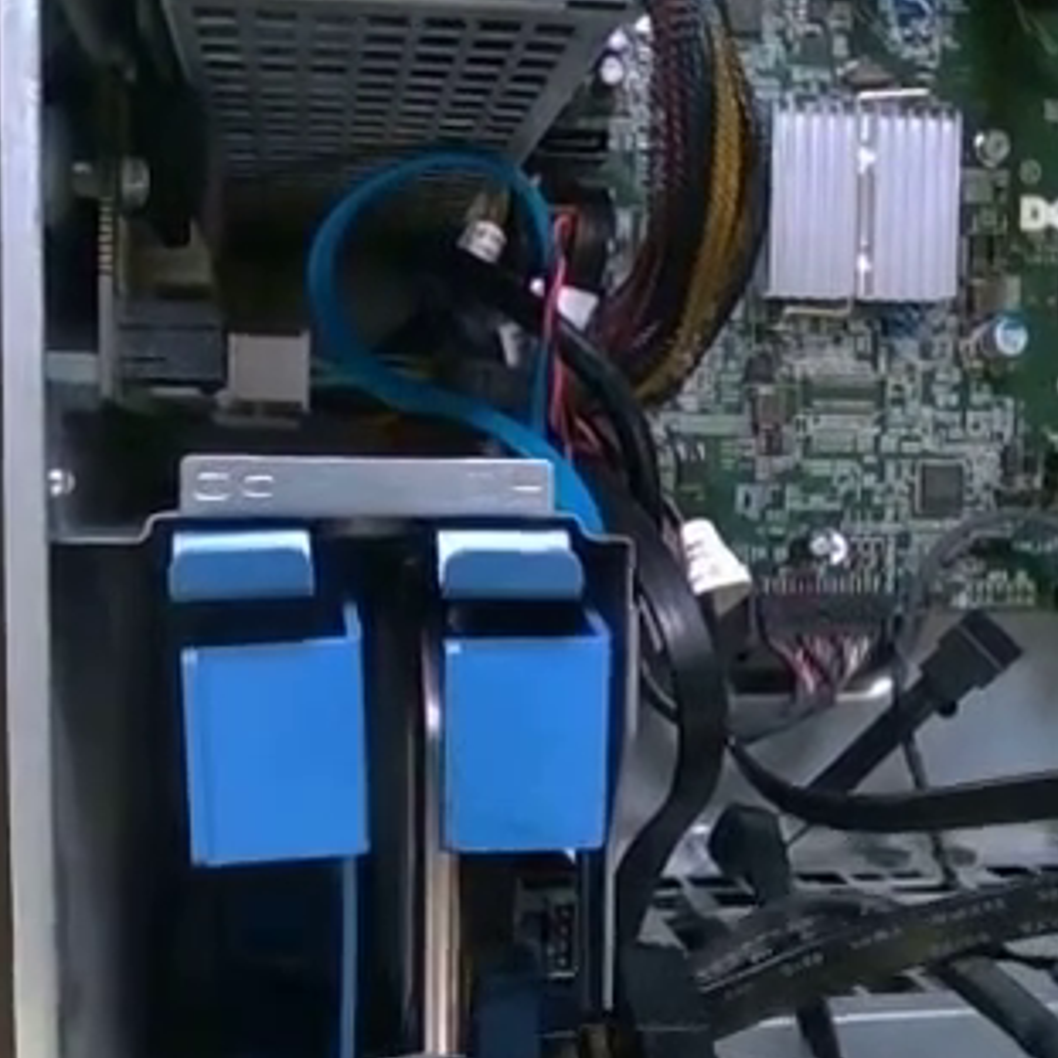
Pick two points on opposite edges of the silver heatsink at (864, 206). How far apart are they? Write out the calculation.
Physical size: about 4.3 cm
Edge pixels: (862, 302), (867, 102)
Size in the image = sqrt((867 - 862)^2 + (302 - 102)^2) = 200 px
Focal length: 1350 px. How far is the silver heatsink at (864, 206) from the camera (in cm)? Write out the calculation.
Distance = focal length * physical size / size in the image = 1350 * 4.3 / 200 = 29.0 cm
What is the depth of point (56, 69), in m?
0.150
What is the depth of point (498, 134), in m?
0.200
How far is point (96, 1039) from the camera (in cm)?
19.9
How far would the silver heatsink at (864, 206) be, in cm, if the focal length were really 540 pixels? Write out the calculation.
Distance = focal length * physical size / size in the image = 540 * 4.3 / 200 = 11.6 cm
